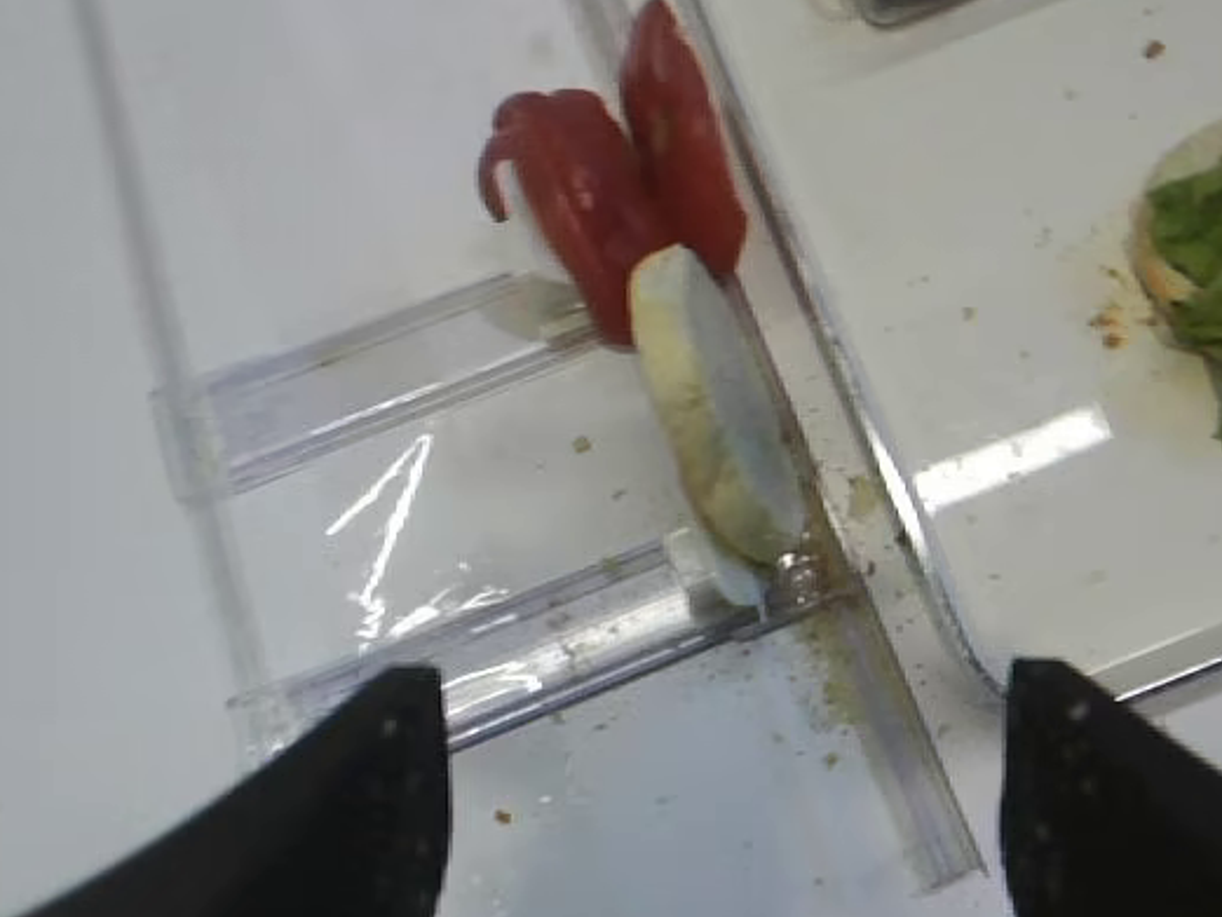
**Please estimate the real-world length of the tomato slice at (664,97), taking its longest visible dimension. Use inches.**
Around 3.1 inches, longest side.

